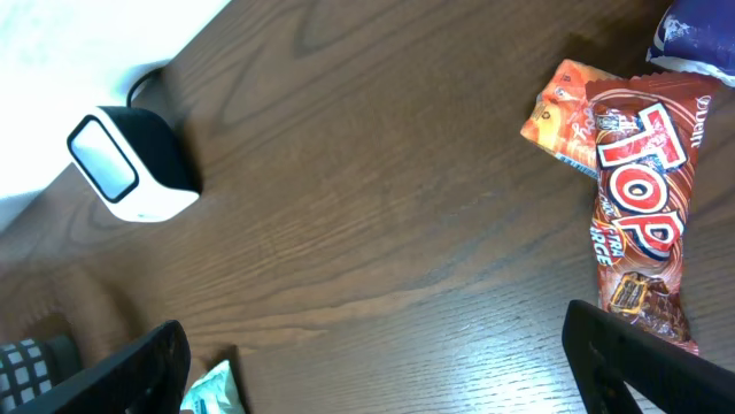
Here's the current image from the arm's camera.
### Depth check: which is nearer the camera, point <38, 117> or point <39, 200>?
Comparing how far point <38, 117> and point <39, 200> are from the camera, the nearer is point <38, 117>.

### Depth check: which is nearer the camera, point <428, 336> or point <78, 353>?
Comparing how far point <428, 336> and point <78, 353> are from the camera, the nearer is point <428, 336>.

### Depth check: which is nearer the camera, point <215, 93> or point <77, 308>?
Comparing how far point <215, 93> and point <77, 308> are from the camera, the nearer is point <215, 93>.

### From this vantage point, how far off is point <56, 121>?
Looking through the camera, point <56, 121> is about 46.0 centimetres away.

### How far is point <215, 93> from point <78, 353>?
Between point <215, 93> and point <78, 353>, the distance is 52.1 centimetres.

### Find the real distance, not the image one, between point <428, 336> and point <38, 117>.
The estimated distance from point <38, 117> to point <428, 336> is 50.6 centimetres.

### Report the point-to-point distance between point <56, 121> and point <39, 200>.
The estimated distance from point <39, 200> to point <56, 121> is 25.8 centimetres.

